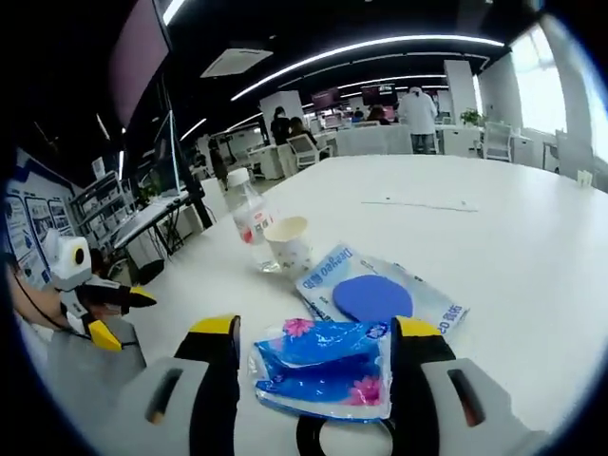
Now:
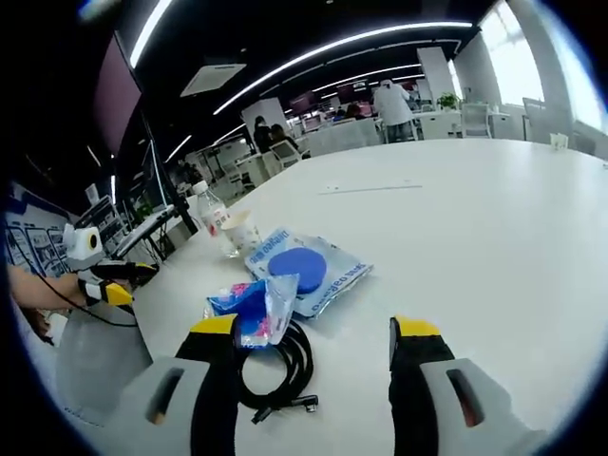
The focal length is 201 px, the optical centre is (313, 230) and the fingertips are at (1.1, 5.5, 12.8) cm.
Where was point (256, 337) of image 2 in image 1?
[350, 407]
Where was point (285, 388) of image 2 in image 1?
out of view
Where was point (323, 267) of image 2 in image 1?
[409, 304]
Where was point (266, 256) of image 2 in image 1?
[325, 281]
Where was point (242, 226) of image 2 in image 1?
[297, 240]
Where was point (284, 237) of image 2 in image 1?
[346, 257]
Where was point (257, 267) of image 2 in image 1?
[317, 297]
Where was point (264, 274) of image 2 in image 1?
[328, 307]
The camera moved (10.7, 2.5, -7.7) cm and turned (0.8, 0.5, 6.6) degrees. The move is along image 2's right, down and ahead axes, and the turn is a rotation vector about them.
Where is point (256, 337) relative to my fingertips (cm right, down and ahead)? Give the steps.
Match in image 1: (350, 407)
Lens distortion: too large to triangulate
Depth by eye ≈ 19.1 cm
Right of the camera ≈ -6.2 cm
Down from the camera ≈ 11.7 cm
From the fingertips = (right, down, depth) − fingertips = (-6.2, 11.7, 19.1) − (1.1, 5.5, 12.8) = (-7.3, 6.2, 6.3) cm
Between the fingers? no
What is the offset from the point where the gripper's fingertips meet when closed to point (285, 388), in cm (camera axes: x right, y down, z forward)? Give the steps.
Match in image 1: out of view, so can't triangulate
Depth by eye ≈ 14.2 cm
Right of the camera ≈ -2.6 cm
Down from the camera ≈ 14.5 cm
From the fingertips = (right, down, depth) − fingertips = (-2.6, 14.5, 14.2) − (1.1, 5.5, 12.8) = (-3.7, 9.0, 1.4) cm
Between the fingers? no
